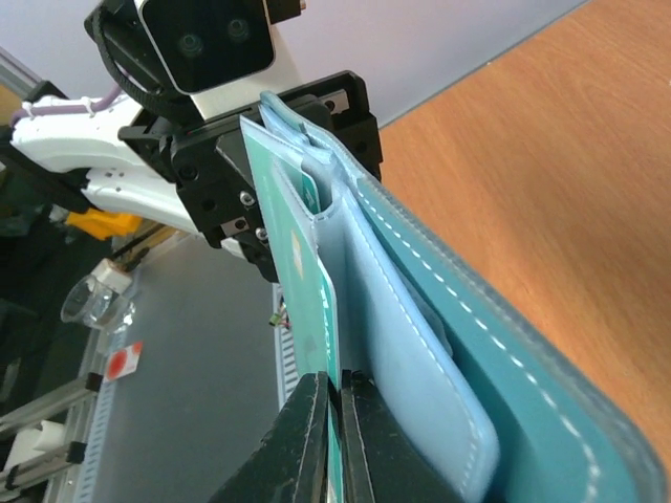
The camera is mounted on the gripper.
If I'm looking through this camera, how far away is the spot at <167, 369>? 63.3 cm.
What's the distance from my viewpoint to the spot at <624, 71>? 46.5 cm.
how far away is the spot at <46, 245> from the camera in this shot 393.9 cm.
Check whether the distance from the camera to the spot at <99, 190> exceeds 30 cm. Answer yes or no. Yes.
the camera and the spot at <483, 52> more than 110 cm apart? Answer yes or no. No.
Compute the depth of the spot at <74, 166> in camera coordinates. 40.5 cm.
